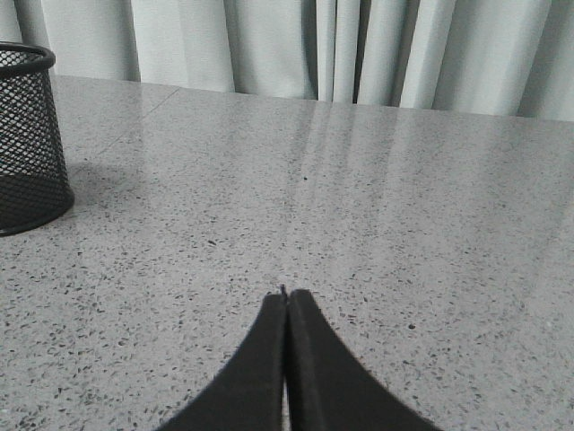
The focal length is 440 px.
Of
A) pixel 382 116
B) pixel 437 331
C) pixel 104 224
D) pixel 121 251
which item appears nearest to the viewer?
pixel 437 331

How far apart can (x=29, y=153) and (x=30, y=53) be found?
7.5cm

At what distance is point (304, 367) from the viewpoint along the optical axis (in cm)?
7.8

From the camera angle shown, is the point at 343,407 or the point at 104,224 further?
the point at 104,224

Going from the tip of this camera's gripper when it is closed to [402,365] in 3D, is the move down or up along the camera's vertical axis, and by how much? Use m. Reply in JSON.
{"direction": "down", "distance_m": 0.040}

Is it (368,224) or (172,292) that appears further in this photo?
(368,224)

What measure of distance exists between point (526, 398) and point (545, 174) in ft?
0.927

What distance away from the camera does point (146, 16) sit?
56.8cm

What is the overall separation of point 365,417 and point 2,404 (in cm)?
16.7

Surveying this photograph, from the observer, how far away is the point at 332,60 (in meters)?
0.590

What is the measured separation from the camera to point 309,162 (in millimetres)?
400

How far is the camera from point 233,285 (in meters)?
0.240

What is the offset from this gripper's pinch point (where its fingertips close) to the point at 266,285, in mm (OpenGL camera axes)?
(-14, -12, -124)

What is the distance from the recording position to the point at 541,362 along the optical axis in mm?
207

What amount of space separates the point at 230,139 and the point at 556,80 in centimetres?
45.7

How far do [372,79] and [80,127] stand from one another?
374mm

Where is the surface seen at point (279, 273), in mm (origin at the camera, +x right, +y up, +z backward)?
(-6, -39, -252)

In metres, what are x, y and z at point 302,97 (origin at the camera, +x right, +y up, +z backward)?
(0.018, 0.156, -0.632)

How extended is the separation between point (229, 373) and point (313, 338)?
0.063 feet

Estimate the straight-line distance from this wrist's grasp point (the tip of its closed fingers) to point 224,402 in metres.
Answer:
0.051

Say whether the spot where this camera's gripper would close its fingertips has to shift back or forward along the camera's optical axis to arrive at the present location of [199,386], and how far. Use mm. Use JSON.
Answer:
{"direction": "forward", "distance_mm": 65}

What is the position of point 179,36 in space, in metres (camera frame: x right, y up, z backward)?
(-0.142, 0.218, -0.568)

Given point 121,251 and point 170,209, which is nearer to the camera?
point 121,251

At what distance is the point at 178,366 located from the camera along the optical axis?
7.48 inches

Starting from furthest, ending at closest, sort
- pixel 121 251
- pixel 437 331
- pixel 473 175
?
pixel 473 175, pixel 121 251, pixel 437 331

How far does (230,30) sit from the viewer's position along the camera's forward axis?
592mm

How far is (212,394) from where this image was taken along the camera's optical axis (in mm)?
70
